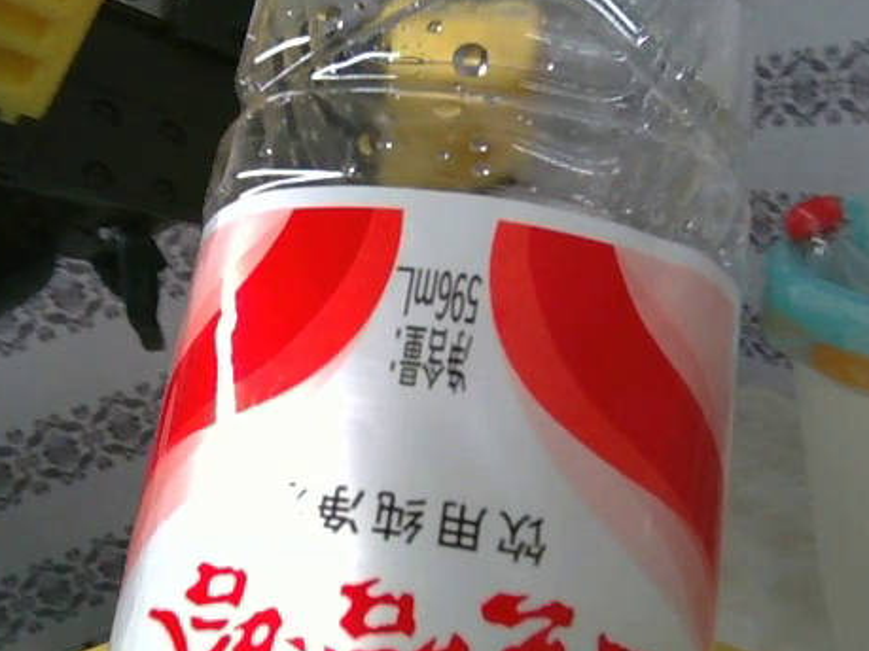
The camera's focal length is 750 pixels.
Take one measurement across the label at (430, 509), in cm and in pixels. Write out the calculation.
Real size ≈ 4.9 cm
Edge pixels: (145, 493), (718, 527)
Size in the image = √((718 - 145)² + (527 - 493)²) = 574 px
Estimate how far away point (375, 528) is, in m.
0.053
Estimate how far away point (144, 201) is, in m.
0.183
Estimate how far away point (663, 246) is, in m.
0.064
